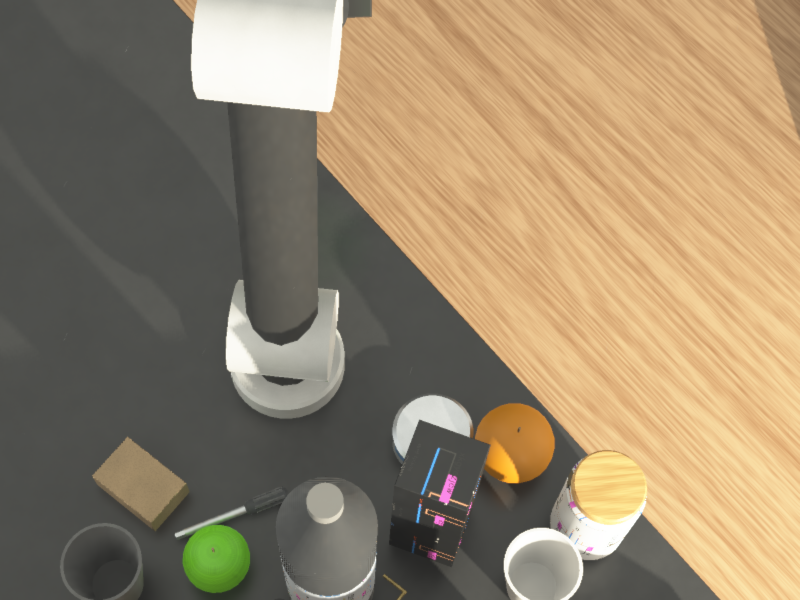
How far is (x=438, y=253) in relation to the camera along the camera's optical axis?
221.6 cm

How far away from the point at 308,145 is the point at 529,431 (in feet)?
1.39

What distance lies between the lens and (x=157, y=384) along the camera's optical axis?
1.46 m

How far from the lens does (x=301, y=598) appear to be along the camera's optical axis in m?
1.27

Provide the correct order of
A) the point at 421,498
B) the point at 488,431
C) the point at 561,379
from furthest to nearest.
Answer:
the point at 561,379 → the point at 488,431 → the point at 421,498

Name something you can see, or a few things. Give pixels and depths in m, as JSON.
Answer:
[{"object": "box", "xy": [141, 483], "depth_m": 1.383}, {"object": "jar", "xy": [600, 502], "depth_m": 1.274}]

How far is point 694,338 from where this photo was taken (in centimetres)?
216.7

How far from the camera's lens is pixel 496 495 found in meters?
1.42

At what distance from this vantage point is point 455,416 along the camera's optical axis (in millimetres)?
1421

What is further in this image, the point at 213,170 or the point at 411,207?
the point at 411,207

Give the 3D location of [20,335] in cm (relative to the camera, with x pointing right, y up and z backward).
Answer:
(-41.5, -3.9, -148.2)

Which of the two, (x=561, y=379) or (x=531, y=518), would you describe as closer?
(x=531, y=518)

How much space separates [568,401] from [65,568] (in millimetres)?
1015

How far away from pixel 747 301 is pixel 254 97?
1.36 metres

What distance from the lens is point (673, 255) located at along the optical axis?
2.23m

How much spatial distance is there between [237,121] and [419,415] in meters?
0.46

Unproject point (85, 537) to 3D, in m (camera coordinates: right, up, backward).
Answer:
(-0.304, -0.230, -1.310)

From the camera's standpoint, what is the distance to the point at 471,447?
122.1 cm
